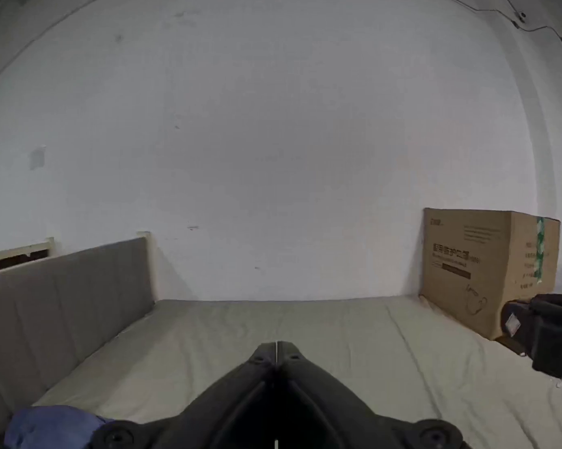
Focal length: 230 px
Tell me how far it is between the point at (468, 235) and the point at (372, 255). (in m) Just the number. Answer: 0.508
Tell me how far it is between the point at (245, 164) and the point at (103, 389). (in m) Just the number. Answer: 1.083
Tell me how far it is between the point at (151, 248) and the point at (394, 269). (in m) Just the number. Answer: 1.339
Need to know if the point at (468, 235) is further from the camera than the point at (103, 389). Answer: Yes.
What depth would a depth sensor at the camera report for the point at (245, 164), in m? Just the number. Answer: 1.119
Tell me the distance from the viewpoint to the point at (394, 269). (in m) Just the number. Answer: 1.168
Estimate how far from the lens the point at (151, 248) is. (in m) Just the number. Answer: 1.127
Less than 0.7 m between the lens and the point at (256, 71)? Answer: No.
